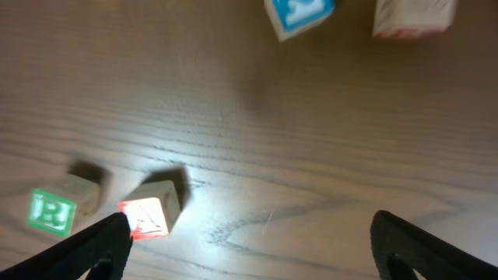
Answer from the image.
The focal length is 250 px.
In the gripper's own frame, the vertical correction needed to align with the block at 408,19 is 7.4 centimeters up.
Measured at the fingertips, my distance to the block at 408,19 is 14.3 centimeters.
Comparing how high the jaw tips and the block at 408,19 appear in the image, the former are lower.
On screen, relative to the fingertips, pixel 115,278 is lower.
